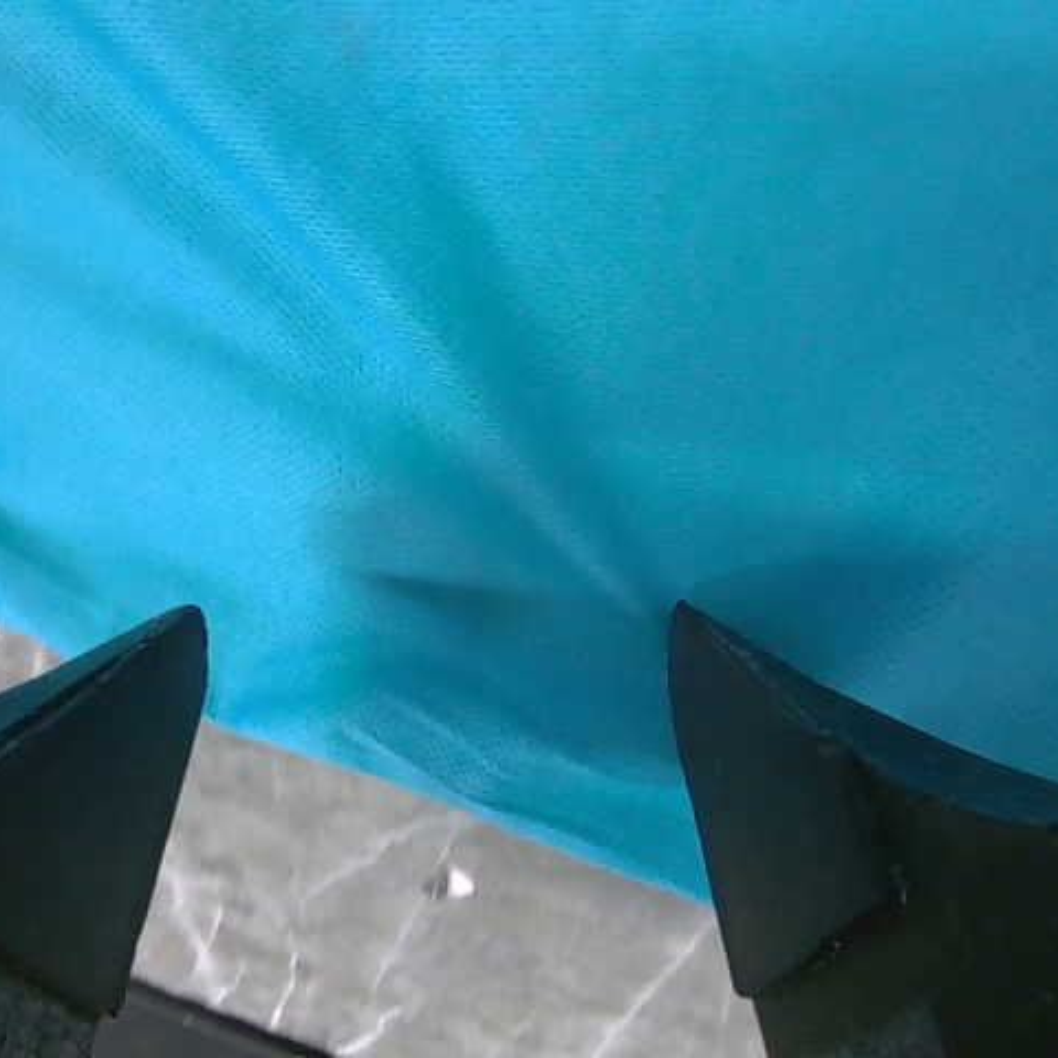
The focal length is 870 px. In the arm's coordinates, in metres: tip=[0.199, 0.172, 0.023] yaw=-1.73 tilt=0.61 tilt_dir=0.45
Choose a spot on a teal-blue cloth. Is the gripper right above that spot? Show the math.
Teal-blue cloth: at (430, 340)
Spot straight below the gripper: (468, 595)
Error right in the picture ~ -0.006 m
Error up in the picture ~ 0.048 m
Picture right, in the arm's axes = (cos(yaw), sin(yaw)) = (cos(-1.73), sin(-1.73)) = (-0.159, -0.987)
Picture up, in the arm's axes = (-sin(yaw), cos(yaw)) = (0.987, -0.159)
Move = error right * picture right + error up * picture up = -0.006 * (-0.159, -0.987) + 0.048 * (0.987, -0.159) = (0.048, -0.002) m
Goal = tip + move = (0.199, 0.172) + (0.048, -0.002) = (0.247, 0.170) m
Length of the move = sqrt(0.048**2 + (-0.002)**2) = 0.048 m
Lined up (within 0.02 m)? 0.048 >= 0.02, so no
